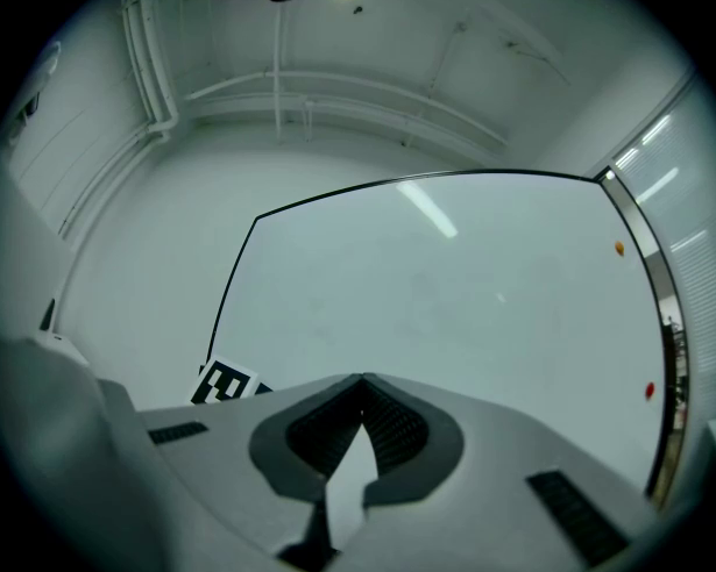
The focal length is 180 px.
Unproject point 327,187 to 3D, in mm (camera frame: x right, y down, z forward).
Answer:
(-245, -781, 1281)

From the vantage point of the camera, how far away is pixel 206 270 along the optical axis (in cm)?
90.8

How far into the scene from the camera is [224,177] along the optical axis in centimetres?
111.9

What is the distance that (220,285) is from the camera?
90.6cm

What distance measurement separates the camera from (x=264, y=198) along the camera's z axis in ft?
3.725

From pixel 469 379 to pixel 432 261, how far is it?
210 millimetres

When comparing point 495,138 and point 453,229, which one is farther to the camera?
point 495,138

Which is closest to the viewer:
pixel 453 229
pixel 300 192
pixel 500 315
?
pixel 500 315

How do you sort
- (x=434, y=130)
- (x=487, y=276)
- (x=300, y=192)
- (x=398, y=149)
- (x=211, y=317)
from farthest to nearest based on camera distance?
(x=398, y=149) → (x=434, y=130) → (x=300, y=192) → (x=211, y=317) → (x=487, y=276)

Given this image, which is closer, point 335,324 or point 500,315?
point 500,315

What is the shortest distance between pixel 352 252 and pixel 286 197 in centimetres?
111.6

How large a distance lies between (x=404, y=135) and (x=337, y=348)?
2482 millimetres

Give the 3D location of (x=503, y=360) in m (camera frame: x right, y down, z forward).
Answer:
(0.218, 0.115, 0.207)

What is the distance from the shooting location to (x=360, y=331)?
30.5 cm

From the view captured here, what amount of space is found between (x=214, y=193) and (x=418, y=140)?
7.439ft

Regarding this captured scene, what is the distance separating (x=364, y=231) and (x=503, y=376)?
380 millimetres

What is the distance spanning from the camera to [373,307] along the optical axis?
0.315 meters

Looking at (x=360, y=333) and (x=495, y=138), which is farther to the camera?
(x=495, y=138)

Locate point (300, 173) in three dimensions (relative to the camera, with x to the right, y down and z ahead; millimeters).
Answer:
(-477, -924, 1273)

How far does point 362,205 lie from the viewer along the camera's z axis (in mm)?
432

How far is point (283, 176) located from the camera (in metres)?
1.231

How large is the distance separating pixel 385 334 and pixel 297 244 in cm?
33.1

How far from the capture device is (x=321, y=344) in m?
0.321
